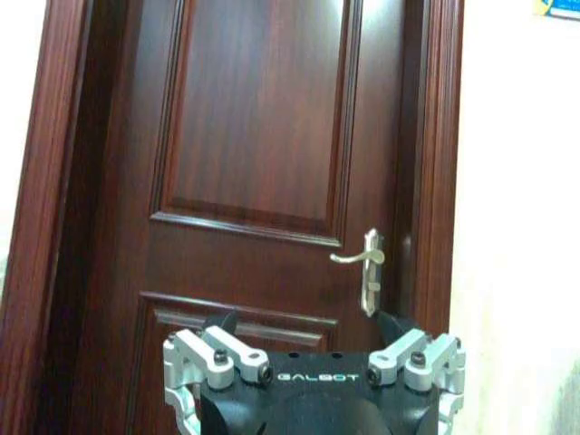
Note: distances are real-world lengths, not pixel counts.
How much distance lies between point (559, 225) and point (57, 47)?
1.034 m

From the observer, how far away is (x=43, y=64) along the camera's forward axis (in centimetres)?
56.9

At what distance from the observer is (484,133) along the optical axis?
1.980 feet

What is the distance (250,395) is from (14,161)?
79.6 centimetres

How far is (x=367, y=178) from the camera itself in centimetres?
68.8

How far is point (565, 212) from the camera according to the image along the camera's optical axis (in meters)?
0.591

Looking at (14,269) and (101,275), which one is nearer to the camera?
(14,269)

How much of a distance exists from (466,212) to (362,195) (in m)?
0.212

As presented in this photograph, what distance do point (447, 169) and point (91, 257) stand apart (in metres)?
0.772

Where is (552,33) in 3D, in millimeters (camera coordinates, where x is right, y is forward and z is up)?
(543, 625, 300)

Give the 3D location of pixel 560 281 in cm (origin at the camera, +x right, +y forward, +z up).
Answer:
(52.1, 57.9, -8.8)

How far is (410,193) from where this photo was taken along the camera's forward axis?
62.2 cm

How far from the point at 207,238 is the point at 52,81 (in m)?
0.377

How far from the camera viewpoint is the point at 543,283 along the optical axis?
1.900 ft

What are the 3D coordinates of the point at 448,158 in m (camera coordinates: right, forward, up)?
(0.300, 0.580, 0.095)

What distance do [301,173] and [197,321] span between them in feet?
1.130

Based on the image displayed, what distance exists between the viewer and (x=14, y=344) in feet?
1.723

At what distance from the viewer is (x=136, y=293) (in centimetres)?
65.6

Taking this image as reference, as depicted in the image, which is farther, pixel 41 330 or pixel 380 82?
pixel 380 82

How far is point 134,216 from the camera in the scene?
0.667 m
